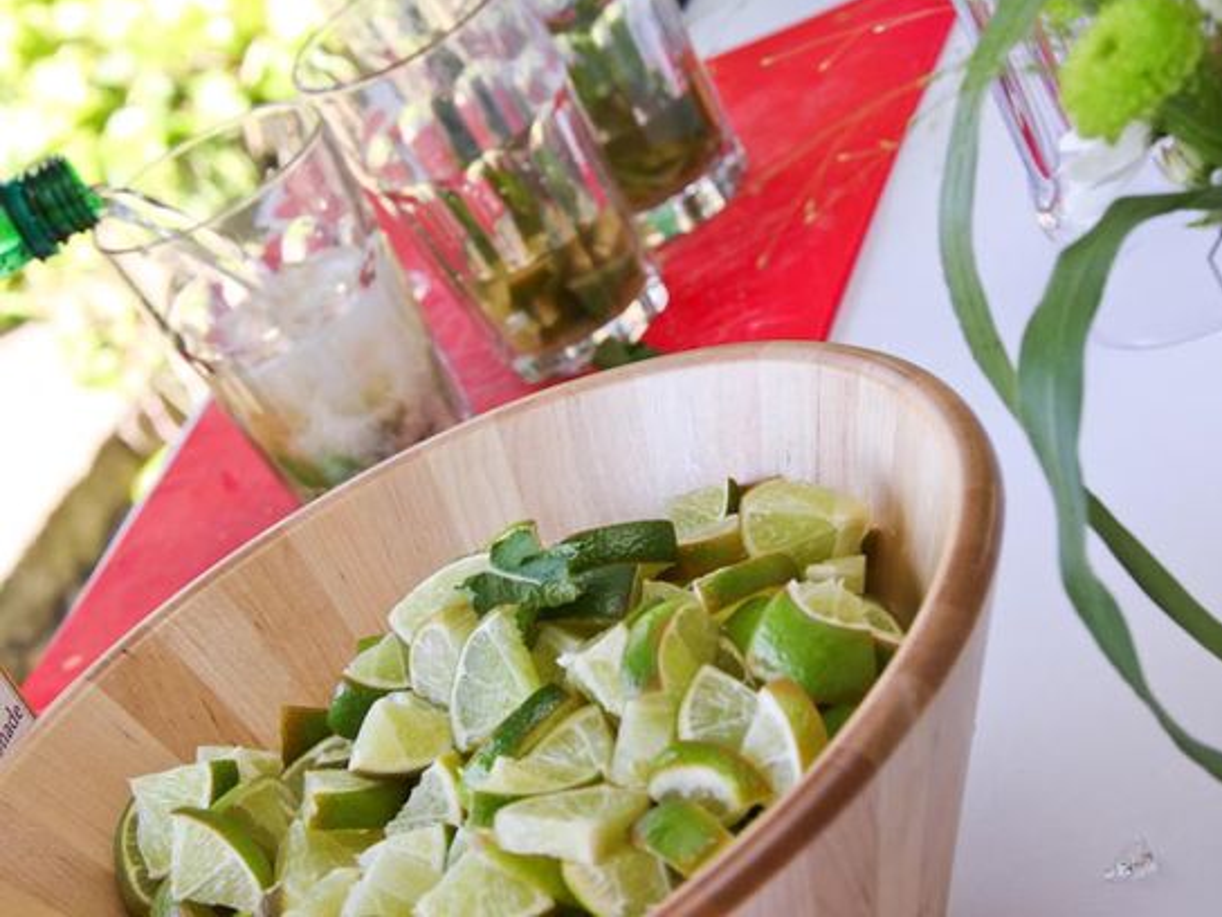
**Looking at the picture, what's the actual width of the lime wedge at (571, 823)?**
0.020 m.

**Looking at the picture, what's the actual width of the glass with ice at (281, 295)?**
0.079 m.

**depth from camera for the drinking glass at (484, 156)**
1.102 m.

